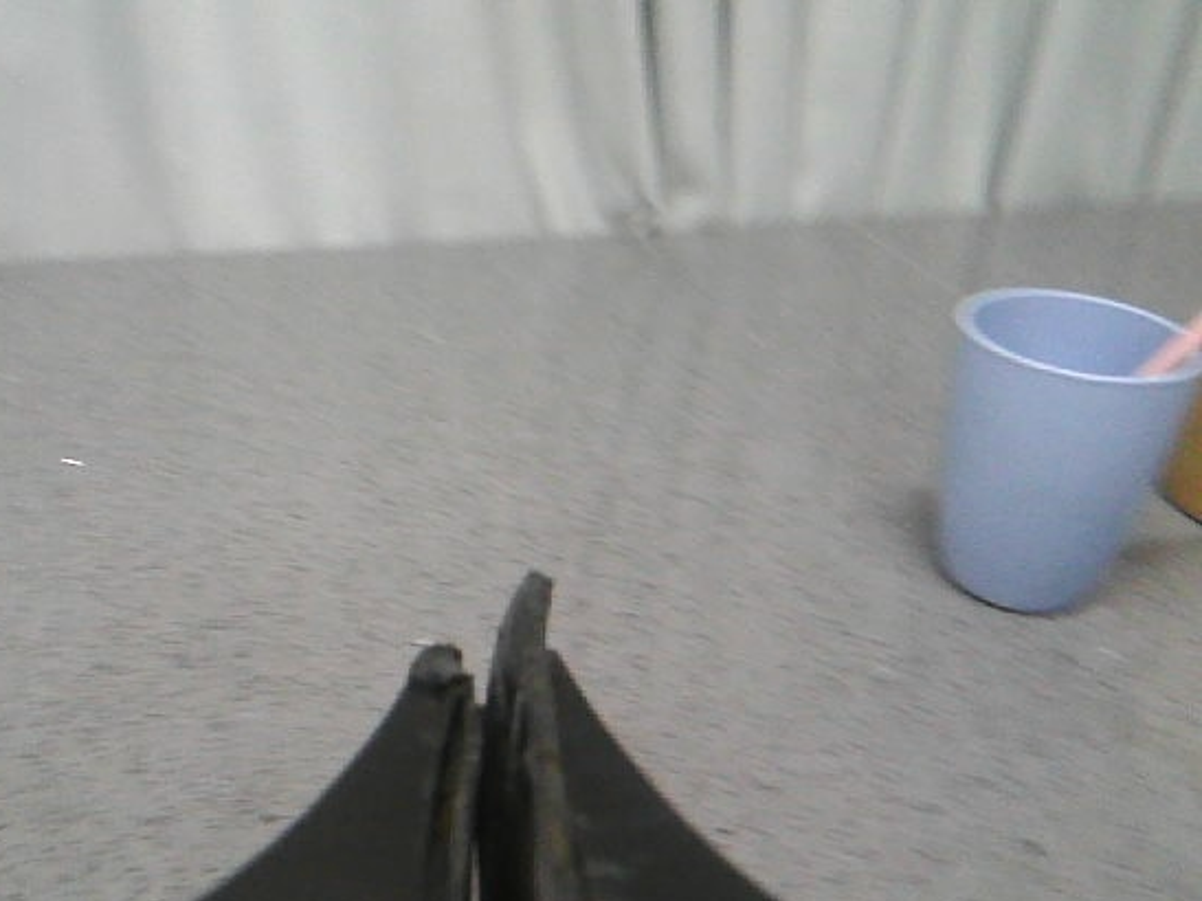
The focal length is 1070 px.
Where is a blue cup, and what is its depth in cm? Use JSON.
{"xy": [1062, 438], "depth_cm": 36.4}
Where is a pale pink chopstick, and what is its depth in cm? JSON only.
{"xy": [1154, 363], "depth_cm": 38.1}
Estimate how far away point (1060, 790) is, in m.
0.339
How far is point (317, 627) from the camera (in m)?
0.403
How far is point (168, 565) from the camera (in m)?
0.436
